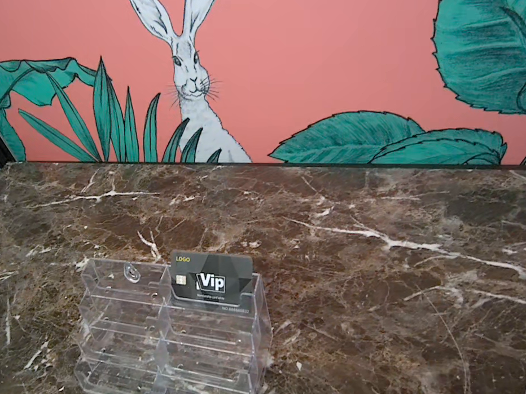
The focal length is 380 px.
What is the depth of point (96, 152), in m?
0.817
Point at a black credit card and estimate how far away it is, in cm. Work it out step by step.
Location: (211, 279)
Endpoints: (171, 277), (253, 284)
Apparent size = sqrt((253 - 171)**2 + (284 - 277)**2) = 82 px
True size ~ 8.5 cm
Distance from the camera = focal length * true size / apparent size = 380 * 8.5 / 82 = 39.4 cm
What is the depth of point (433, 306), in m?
0.400
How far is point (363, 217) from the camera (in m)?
0.508
